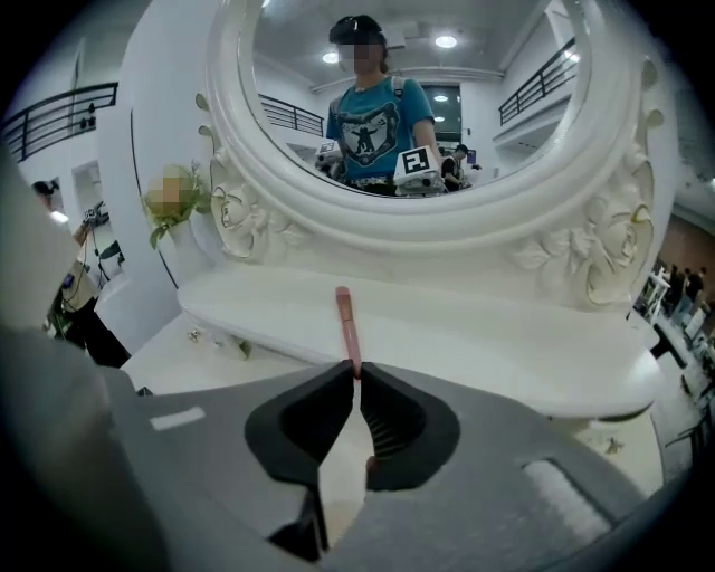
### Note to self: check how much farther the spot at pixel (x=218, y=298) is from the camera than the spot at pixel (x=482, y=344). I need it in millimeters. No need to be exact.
85 millimeters.

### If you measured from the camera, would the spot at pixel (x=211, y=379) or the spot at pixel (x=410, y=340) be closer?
The spot at pixel (x=410, y=340).

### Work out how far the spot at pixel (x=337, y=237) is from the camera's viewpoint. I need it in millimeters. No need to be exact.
178 millimeters.

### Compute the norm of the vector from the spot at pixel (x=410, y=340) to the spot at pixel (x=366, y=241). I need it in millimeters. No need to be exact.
102 millimeters.

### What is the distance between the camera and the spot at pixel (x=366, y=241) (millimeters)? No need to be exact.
168 millimeters.

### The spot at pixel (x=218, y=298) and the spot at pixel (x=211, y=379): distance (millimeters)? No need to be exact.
122 millimeters.

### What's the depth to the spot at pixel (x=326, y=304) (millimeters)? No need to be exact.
176 millimeters.

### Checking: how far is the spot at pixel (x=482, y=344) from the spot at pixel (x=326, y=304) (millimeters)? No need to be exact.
150 millimeters.

